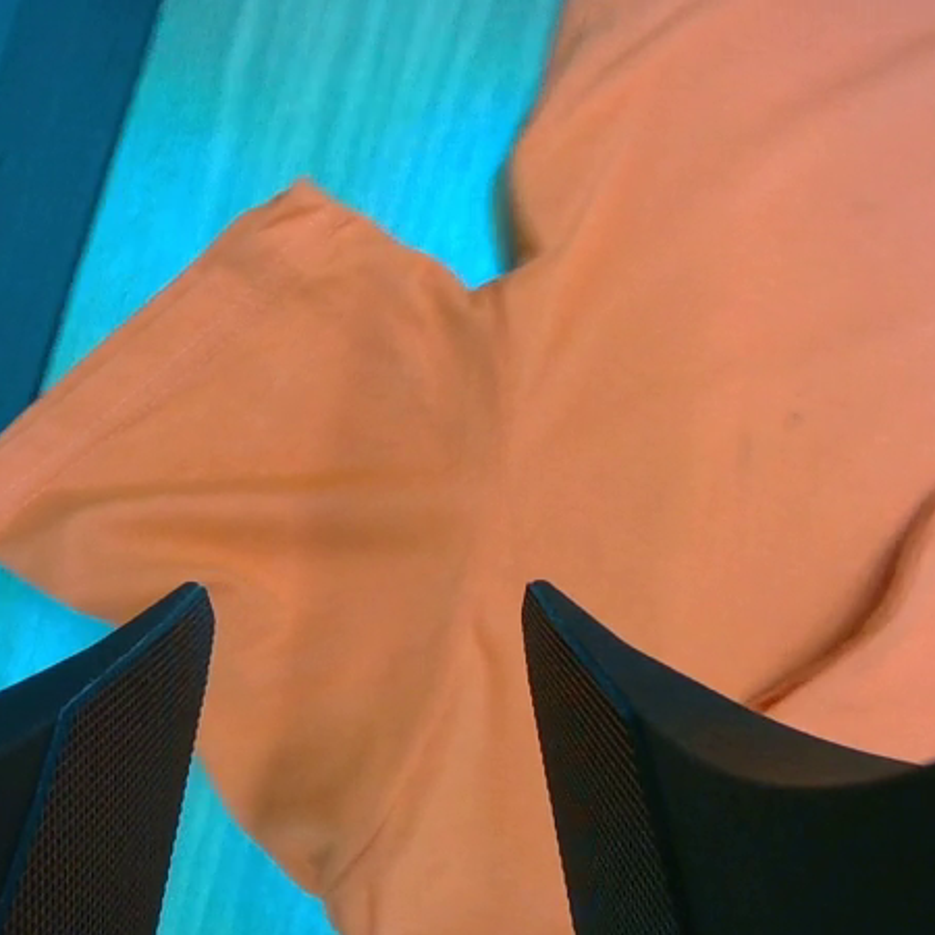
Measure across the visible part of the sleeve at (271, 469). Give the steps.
Real size: about 14.3 cm
Opposite edges: (128, 323), (444, 645)
Size in the image = sqrt((444 - 128)^2 + (645 - 323)^2) = 451 px
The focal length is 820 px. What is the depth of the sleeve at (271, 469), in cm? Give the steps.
Distance from the camera = focal length * real size / size in the image = 820 * 14.3 / 451 = 26.0 cm
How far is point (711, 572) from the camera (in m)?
0.281
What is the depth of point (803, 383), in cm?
28.6
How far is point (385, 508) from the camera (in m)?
0.266
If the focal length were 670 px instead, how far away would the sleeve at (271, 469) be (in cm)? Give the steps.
Distance from the camera = focal length * real size / size in the image = 670 * 14.3 / 451 = 21.2 cm
